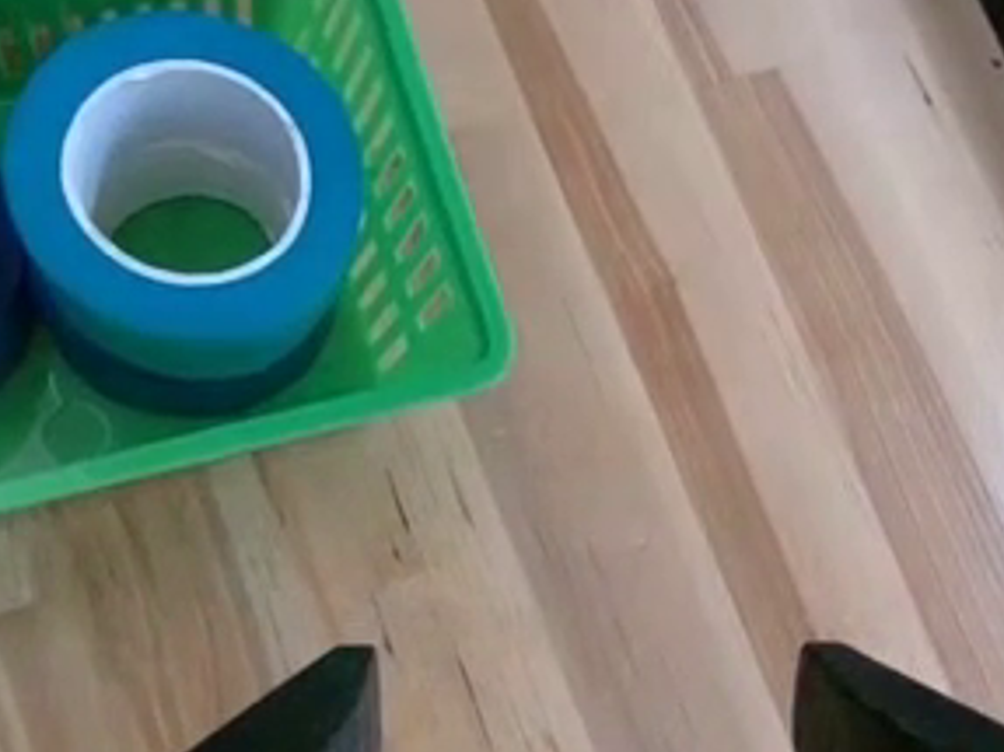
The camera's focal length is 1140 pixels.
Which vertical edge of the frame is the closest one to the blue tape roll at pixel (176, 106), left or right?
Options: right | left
left

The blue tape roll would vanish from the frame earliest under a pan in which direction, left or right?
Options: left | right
right

